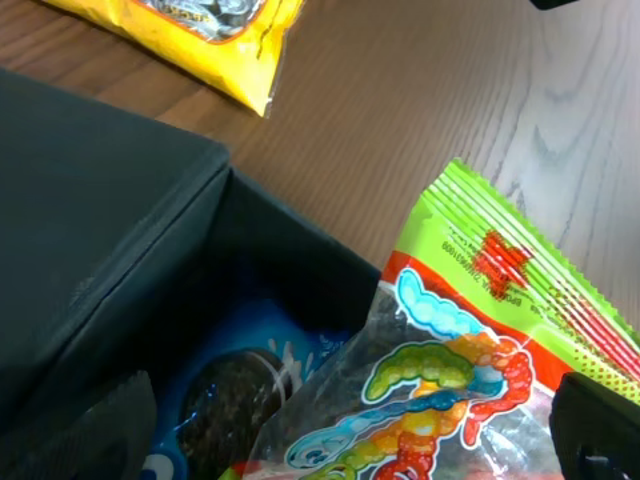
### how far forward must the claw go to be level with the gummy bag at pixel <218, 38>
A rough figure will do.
16 cm.

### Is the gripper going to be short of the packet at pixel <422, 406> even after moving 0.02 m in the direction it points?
No

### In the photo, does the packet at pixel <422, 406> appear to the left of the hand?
No

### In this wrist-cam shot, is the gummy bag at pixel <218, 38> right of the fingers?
No

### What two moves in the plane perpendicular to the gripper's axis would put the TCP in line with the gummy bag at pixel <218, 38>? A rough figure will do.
6 cm left, then 7 cm up.

